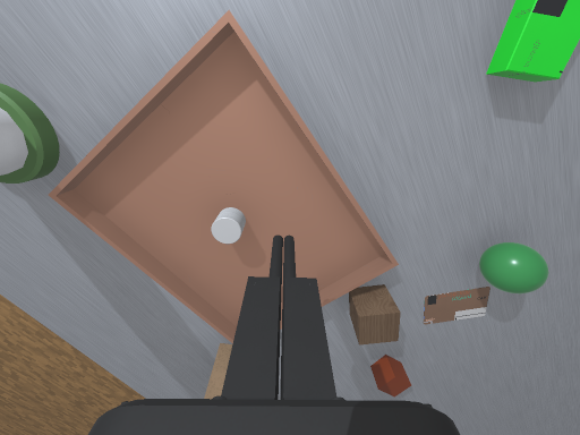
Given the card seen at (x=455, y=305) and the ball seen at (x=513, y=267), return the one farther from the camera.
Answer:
the card
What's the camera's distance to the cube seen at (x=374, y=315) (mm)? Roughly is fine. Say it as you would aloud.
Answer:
two hundred sixty-eight millimetres
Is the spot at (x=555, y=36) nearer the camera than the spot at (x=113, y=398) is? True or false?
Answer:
true
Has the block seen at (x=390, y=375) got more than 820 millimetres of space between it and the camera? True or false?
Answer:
false
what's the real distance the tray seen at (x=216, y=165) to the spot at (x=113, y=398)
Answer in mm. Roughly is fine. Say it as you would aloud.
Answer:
two thousand seventy millimetres
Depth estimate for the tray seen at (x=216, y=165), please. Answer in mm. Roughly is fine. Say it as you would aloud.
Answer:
two hundred forty millimetres
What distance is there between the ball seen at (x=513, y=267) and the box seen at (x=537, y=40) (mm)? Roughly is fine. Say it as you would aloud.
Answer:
two hundred five millimetres
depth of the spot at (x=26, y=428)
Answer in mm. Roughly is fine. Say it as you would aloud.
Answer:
one thousand six hundred fifty-six millimetres
